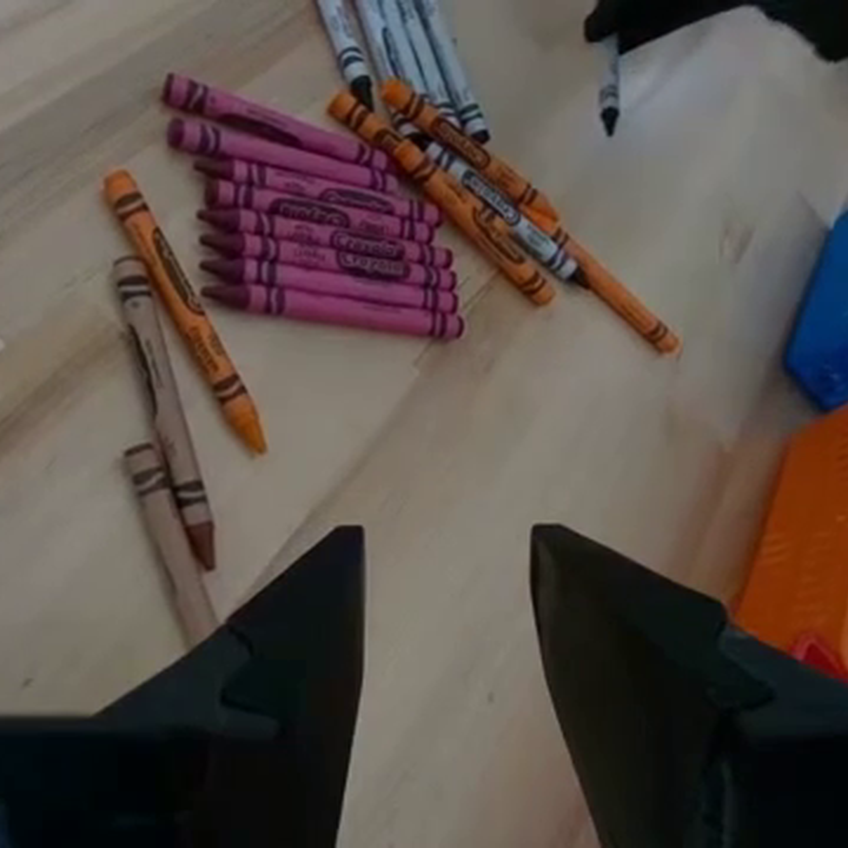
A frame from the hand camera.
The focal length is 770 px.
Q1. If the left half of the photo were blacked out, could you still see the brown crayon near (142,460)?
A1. No

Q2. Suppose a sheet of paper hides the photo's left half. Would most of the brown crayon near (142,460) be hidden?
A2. Yes

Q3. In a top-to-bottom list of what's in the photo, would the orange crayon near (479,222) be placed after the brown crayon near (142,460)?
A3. No

